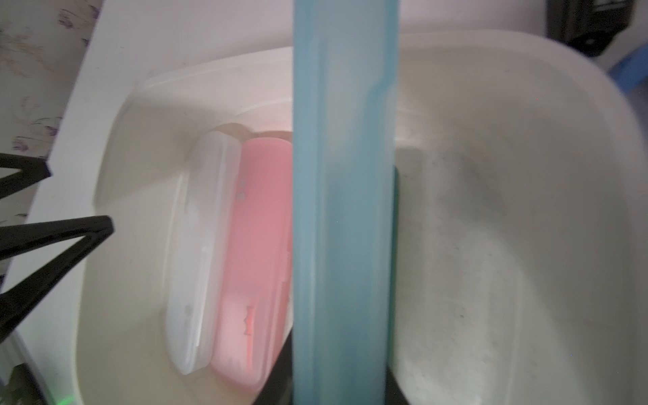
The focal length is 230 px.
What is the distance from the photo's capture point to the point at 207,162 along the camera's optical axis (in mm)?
232

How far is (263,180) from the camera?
0.686 ft

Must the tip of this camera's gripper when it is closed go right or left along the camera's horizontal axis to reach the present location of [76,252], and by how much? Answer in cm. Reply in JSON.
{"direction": "left", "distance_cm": 17.5}

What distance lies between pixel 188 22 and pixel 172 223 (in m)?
0.237

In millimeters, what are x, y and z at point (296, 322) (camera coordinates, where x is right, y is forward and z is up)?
(-7, 61, -30)

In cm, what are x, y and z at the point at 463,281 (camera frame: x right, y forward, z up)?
(10.2, 16.5, -5.4)

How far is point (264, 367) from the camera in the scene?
198 mm

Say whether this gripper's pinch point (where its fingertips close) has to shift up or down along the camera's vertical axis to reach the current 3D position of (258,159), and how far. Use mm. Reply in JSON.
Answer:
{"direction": "up", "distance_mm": 87}

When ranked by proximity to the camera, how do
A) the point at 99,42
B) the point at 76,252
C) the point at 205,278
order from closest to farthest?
the point at 76,252 → the point at 205,278 → the point at 99,42

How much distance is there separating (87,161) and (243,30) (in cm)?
29.9

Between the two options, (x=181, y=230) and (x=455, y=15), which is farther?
(x=181, y=230)

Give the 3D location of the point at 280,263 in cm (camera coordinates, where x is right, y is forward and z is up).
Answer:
(-3.7, 19.7, -5.0)

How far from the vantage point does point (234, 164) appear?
220 mm

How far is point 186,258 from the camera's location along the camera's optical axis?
239mm

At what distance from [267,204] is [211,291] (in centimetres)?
10.0

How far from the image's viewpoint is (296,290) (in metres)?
0.061

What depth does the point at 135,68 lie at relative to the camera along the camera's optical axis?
317mm

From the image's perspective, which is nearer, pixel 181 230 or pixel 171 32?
pixel 181 230

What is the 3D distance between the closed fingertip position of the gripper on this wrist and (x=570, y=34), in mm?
203

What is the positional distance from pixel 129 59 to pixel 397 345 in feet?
1.541

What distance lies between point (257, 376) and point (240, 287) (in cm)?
7.3

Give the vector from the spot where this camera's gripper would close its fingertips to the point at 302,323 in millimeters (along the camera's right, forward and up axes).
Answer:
(-11, -34, 21)

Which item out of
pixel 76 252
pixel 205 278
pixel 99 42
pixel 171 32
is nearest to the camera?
pixel 76 252

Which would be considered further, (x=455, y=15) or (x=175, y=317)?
(x=175, y=317)

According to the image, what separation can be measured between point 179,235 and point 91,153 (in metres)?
0.228

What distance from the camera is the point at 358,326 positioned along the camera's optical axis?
2.37 inches

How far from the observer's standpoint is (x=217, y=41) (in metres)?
0.267
